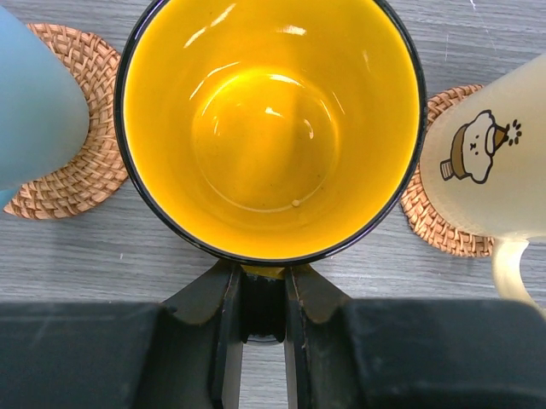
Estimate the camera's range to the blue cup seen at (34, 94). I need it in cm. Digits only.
11.8
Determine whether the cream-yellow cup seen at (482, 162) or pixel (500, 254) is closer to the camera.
cream-yellow cup seen at (482, 162)
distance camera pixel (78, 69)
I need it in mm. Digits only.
179
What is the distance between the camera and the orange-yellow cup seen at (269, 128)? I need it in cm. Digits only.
15.7
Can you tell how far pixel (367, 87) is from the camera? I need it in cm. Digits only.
11.8
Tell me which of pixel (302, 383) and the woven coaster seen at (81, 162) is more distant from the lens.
woven coaster seen at (81, 162)
